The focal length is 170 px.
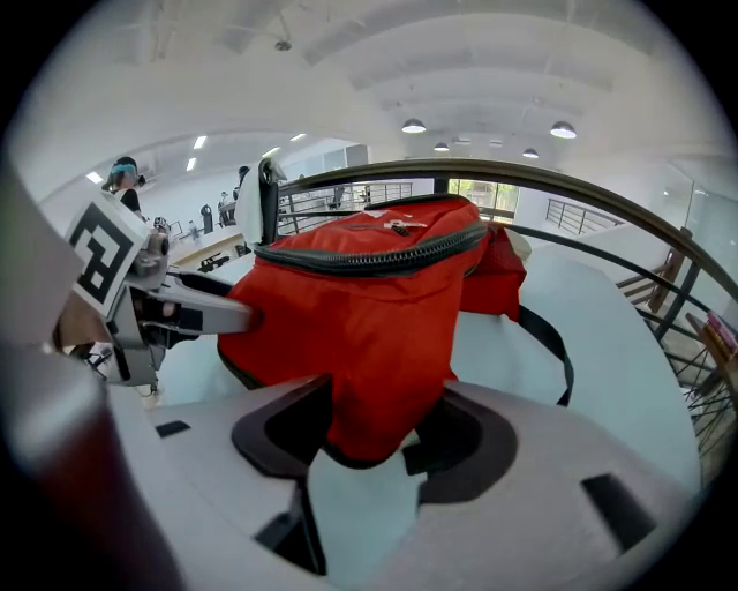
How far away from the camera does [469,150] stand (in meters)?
4.356

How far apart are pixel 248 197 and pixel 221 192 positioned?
7.301 metres

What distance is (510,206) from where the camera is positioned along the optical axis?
215.94 inches

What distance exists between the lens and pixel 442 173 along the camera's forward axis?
23.06 inches

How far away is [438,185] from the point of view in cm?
61.2

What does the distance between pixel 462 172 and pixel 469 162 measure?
4.8 cm

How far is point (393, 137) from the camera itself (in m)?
4.763

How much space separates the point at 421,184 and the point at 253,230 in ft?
25.616

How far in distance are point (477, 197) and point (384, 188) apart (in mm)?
3976

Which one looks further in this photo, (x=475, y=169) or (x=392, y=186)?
(x=392, y=186)

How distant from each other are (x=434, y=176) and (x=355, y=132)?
481.9 cm

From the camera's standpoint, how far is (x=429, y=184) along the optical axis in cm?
658.1

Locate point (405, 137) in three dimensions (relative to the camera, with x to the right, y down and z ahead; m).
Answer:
(1.261, -5.619, 5.130)

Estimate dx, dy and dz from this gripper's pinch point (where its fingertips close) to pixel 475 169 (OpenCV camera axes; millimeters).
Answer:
(391, -498, 398)

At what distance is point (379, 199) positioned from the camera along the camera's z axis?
5662mm

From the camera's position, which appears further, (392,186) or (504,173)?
(392,186)

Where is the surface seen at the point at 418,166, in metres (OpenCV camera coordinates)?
(0.197, -0.519, 0.628)

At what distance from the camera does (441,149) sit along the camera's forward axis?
182.03 inches

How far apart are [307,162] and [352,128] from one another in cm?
290.7

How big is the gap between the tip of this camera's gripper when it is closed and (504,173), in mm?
746

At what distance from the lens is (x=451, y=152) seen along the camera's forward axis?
484.0 cm

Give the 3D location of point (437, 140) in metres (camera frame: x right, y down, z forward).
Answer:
(2.303, -5.197, 4.685)
